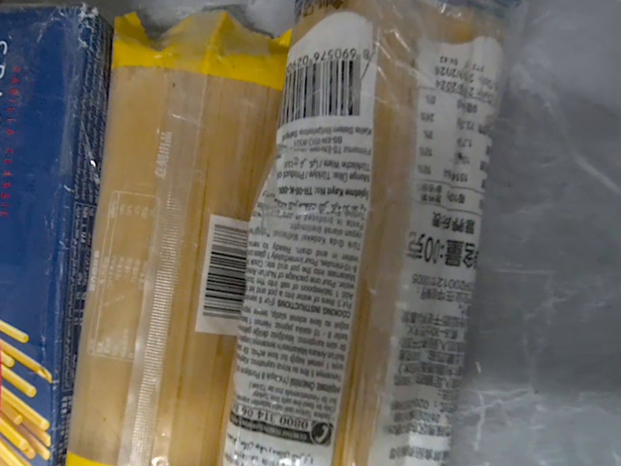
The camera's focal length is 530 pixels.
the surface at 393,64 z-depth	174 millimetres
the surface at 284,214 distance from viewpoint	167 millimetres
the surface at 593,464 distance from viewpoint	192 millimetres
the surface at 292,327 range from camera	162 millimetres
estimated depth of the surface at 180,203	181 millimetres
